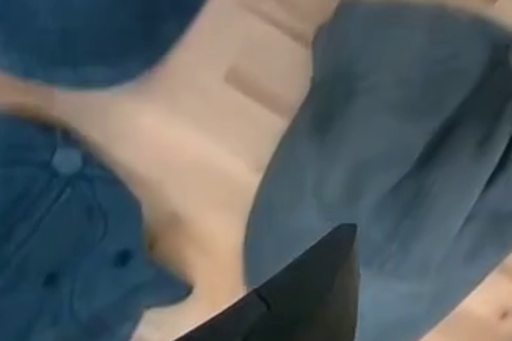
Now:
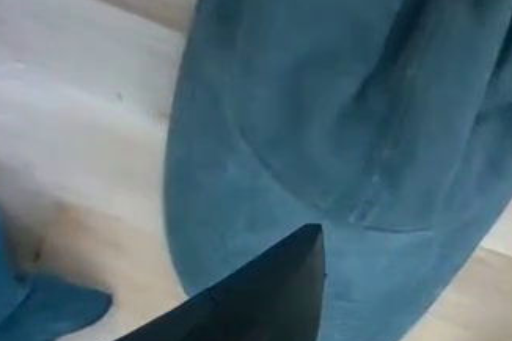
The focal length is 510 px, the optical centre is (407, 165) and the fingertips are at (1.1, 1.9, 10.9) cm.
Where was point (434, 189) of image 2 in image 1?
[431, 258]
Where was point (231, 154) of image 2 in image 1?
[303, 205]
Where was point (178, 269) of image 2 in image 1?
[245, 277]
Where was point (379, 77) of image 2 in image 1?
[411, 178]
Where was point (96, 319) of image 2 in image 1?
[179, 302]
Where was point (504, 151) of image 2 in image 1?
[485, 241]
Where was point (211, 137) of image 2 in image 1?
[291, 191]
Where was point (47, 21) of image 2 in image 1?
[203, 96]
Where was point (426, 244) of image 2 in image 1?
[422, 293]
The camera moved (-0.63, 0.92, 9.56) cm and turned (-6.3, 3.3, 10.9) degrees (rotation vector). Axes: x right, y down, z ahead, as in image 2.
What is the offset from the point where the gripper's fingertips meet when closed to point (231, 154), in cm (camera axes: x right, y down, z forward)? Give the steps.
Match in image 1: (303, 205)
Lens distortion: small
Without the rotation = (303, 205) rotated by (6.3, -3.3, -10.9) degrees = (277, 171)
Shift in x = 277 - 231 = 46 px
Pixels from centre = 277 - 407 = -130 px
Depth = (focal length * move right - pixels from centre * move ahead) / shift = (510 * (-0.63) - (-130) * 9.56) / 46 = (-321.3 - (-1242.8)) / 46 = 921.5 / 46 = 20.0 cm
Right of the camera = (x - centre x) * depth / focal length = (231 - 407) * 20.0 / 510 = -6.9 cm
Down from the camera = (y - centre y) * depth / focal length = (154 - 165) * 20.0 / 510 = -0.4 cm
Offset = (right, down, depth) - fingertips = (-6.9, -0.4, 20.0) - (1.1, 1.9, 10.9) = (-8.0, -2.3, 9.1) cm
Between the fingers? no
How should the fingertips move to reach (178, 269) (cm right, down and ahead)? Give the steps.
Match in image 1: (245, 277)
Lens distortion: small
Without the rotation = (245, 277) rotated by (6.3, -3.3, -10.9) degrees = (235, 252)
Shift in x = 235 - 178 = 57 px
Pixels from centre = 235 - 407 = -172 px
Depth = (focal length * move right - pixels from centre * move ahead) / shift = (510 * (-0.63) - (-172) * 9.56) / 57 = (-321.3 - (-1644.32)) / 57 = 1323.02 / 57 = 23.2 cm
Right of the camera = (x - centre x) * depth / focal length = (178 - 407) * 23.2 / 510 = -10.4 cm
Down from the camera = (y - centre y) * depth / focal length = (269 - 165) * 23.2 / 510 = 4.7 cm
Offset = (right, down, depth) - fingertips = (-10.4, 4.7, 23.2) - (1.1, 1.9, 10.9) = (-11.5, 2.8, 12.3) cm
Between the fingers? no
